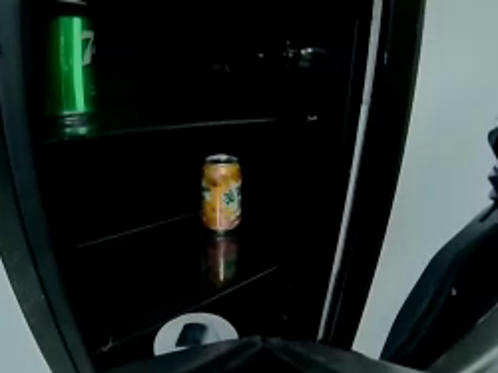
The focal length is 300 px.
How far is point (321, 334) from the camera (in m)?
0.47
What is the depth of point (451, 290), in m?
0.10
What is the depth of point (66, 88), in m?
0.25
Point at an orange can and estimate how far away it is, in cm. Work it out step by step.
Position in the image: (220, 190)
Edges: (221, 154), (221, 230)
Apparent span = 230 - 154 = 76 px
Physical span ≈ 11.9 cm
Distance from the camera = focal length × physical span / apparent span = 300 × 11.9 / 76 = 47.0 cm
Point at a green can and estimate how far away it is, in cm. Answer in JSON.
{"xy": [70, 58], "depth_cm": 24.1}
